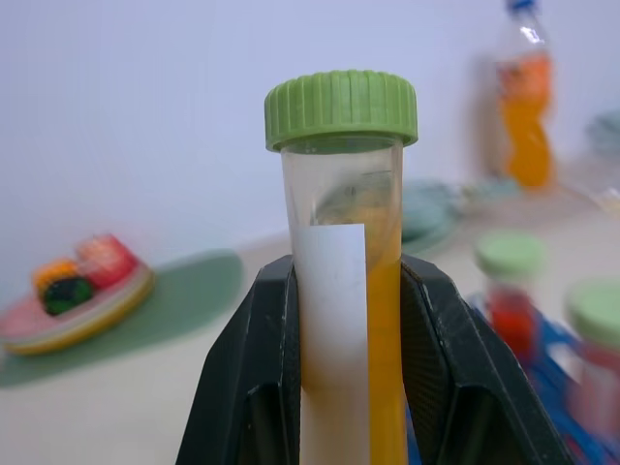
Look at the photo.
Input: Give the depth of the spot at (502,263) relative to the camera. Give it in millimeters. No need to be exact. Don't use digits.
Output: two hundred nineteen millimetres
Input: Give the depth of the spot at (519,276) relative to the camera. Give it in millimeters. No need to be exact. Don't use digits.
Output: two hundred seventeen millimetres
Input: Give the depth of the spot at (332,131) relative to the camera. Give it in millimeters. No need to be exact. Don't use digits.
Output: seventy-three millimetres
Input: Give the depth of the spot at (29,330) relative to the camera. Give it in millimeters. No need to be exact. Don't use digits.
Output: four hundred seventy millimetres
Input: Give the depth of the spot at (350,420) relative to the camera. Give it in millimeters. No need to be exact. Don't use digits.
Output: eighty-one millimetres
Input: Give the depth of the spot at (445,300) relative to the camera. Give it in millimeters. No need to be exact. Don't use digits.
Output: seventy-one millimetres
